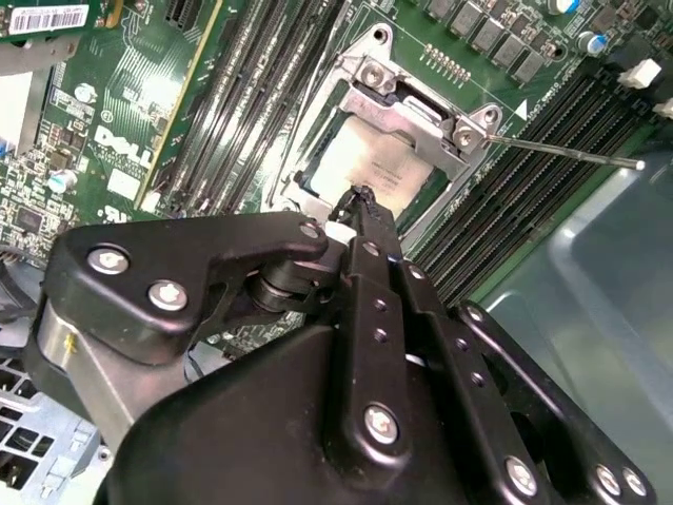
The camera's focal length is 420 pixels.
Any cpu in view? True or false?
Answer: true
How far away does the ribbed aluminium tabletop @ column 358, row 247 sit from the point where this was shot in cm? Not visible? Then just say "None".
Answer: None
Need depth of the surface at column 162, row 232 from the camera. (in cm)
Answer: Roughly 8.6 cm from the viewpoint.
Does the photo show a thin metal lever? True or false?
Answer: true
